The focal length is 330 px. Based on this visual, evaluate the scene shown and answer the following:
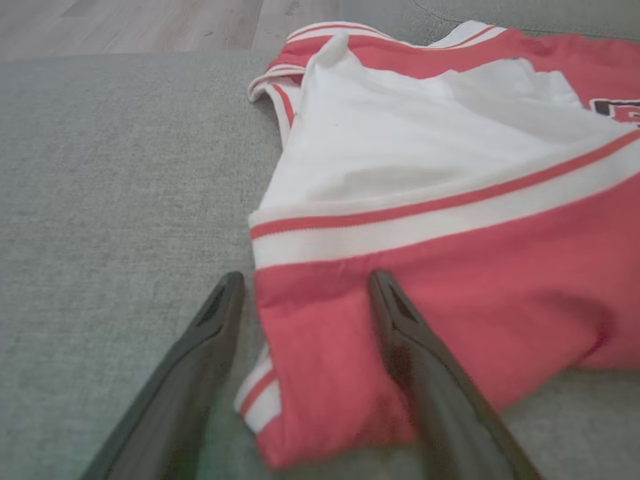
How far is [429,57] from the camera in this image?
20.0 centimetres

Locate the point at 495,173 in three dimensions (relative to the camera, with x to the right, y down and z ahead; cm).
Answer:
(5.9, -2.3, 11.2)

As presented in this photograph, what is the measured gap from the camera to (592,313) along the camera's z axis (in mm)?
86

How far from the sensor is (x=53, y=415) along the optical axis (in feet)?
0.249

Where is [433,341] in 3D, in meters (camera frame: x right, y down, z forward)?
(0.026, 0.023, 0.076)

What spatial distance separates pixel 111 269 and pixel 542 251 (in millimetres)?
136

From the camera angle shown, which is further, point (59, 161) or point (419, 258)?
point (59, 161)

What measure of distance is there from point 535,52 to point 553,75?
0.084m

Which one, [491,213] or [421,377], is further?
[491,213]

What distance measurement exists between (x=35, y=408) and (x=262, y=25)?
1276 millimetres

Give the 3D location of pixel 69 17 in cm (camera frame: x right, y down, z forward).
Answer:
(-89.2, -79.5, 110.4)

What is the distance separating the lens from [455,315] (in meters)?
0.090

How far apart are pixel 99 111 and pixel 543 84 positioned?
0.217m

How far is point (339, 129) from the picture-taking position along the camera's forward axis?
0.420ft

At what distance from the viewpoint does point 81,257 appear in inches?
4.10

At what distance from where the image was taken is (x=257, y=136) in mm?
146

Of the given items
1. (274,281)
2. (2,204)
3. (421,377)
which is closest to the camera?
(421,377)

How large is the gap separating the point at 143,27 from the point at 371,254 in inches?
53.06

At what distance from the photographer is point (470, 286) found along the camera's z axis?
3.75 inches

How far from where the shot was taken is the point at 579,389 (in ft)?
0.278

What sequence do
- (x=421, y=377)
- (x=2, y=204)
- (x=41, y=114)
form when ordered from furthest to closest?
(x=41, y=114)
(x=2, y=204)
(x=421, y=377)

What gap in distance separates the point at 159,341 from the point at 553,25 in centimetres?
48.0
